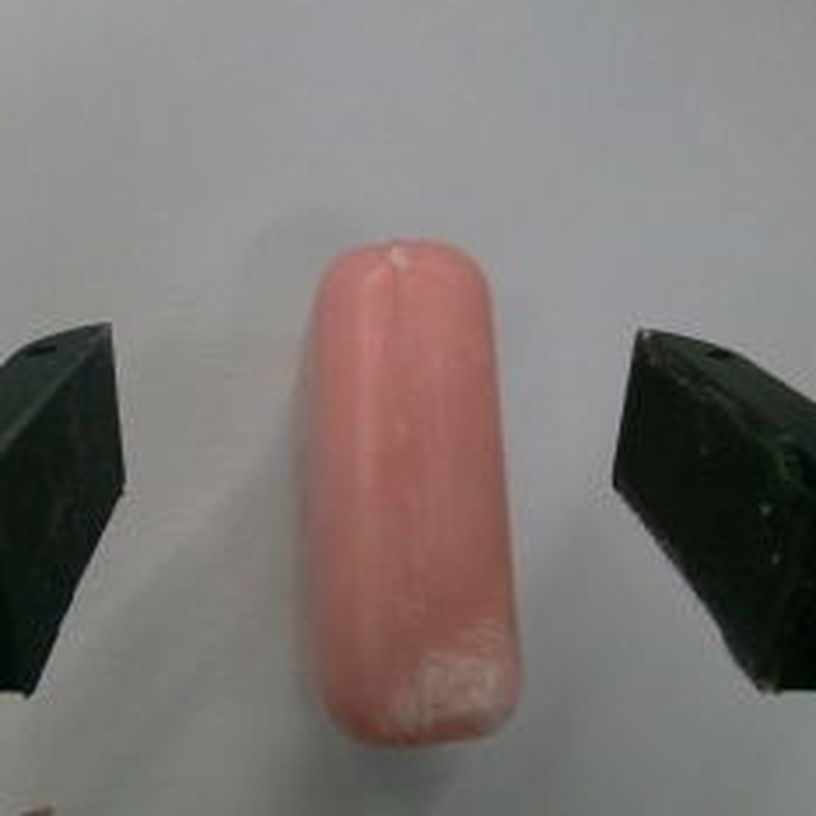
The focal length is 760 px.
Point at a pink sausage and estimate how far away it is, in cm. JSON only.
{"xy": [408, 502], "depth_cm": 11.0}
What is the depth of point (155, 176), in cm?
18.0
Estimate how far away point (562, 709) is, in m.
0.155
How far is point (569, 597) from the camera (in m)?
0.161
